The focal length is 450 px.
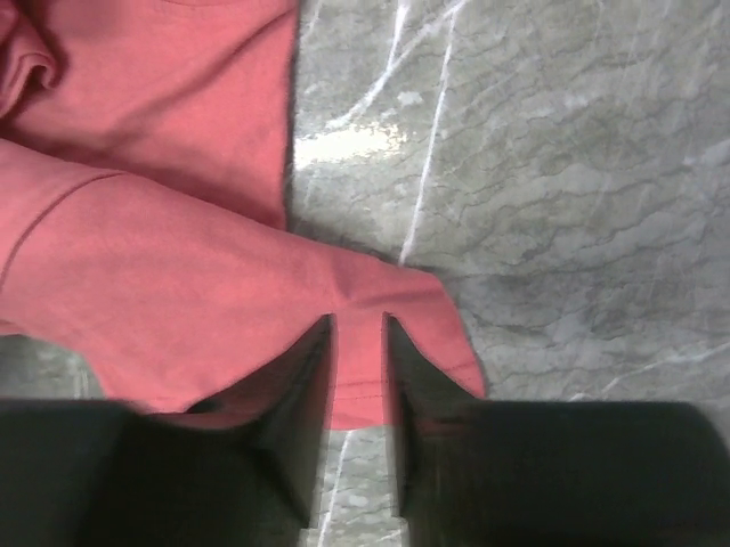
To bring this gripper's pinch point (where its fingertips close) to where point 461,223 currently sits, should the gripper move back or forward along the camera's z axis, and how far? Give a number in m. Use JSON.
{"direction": "forward", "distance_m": 0.025}

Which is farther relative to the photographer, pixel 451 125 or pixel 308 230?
pixel 308 230

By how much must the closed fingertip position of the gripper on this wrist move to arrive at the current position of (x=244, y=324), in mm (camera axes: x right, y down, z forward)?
(-48, 4, 36)

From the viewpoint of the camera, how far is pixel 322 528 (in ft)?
0.755

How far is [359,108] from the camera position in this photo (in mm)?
173

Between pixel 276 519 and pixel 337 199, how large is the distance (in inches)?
5.13

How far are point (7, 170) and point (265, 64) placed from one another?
106 mm

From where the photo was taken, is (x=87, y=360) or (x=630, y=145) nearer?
(x=630, y=145)

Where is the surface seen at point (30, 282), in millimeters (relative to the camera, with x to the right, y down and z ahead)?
(-133, 4, 172)

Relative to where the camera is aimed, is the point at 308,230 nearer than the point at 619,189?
No

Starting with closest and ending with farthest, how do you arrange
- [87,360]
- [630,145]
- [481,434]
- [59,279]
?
[481,434] → [630,145] → [59,279] → [87,360]

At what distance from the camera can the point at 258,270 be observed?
170 mm

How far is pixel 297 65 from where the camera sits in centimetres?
17.5

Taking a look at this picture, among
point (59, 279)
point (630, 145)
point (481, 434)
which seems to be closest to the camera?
point (481, 434)

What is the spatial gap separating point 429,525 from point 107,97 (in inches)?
8.52

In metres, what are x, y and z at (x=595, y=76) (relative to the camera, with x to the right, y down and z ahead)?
(0.075, -0.066, 0.150)

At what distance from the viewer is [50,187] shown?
0.164 m

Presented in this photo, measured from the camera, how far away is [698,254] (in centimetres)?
15.5

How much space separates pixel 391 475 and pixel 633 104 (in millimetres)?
183

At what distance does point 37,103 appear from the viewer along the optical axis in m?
0.201

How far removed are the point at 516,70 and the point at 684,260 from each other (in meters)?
0.090

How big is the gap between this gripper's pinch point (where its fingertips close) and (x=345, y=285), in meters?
0.027

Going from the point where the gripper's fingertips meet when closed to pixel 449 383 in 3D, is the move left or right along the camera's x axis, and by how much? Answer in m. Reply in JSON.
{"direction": "right", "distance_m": 0.020}

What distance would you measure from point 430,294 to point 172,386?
5.47 inches

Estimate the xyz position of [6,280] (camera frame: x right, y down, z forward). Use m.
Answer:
(-0.140, 0.004, 0.169)

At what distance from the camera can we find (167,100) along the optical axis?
0.630 feet

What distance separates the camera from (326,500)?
0.738ft
